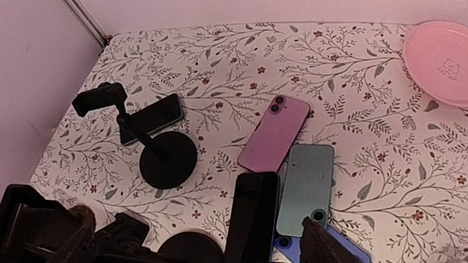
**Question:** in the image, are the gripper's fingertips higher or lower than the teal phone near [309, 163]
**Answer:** lower

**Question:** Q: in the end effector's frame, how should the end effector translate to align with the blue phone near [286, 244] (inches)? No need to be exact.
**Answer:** 5 inches to the right; 10 inches down

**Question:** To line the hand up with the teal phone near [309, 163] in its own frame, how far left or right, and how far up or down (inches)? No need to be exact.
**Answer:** 7 inches to the right; 7 inches down

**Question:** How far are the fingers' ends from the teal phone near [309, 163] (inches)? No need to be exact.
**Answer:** around 14 inches

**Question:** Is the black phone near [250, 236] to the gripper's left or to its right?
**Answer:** right

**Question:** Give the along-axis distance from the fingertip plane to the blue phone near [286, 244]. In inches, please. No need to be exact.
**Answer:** around 7 inches

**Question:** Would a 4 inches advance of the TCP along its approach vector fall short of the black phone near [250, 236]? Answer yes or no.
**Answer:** yes

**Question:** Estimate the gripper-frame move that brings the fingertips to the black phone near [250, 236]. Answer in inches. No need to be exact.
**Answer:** 3 inches to the right; 10 inches down; 7 inches forward

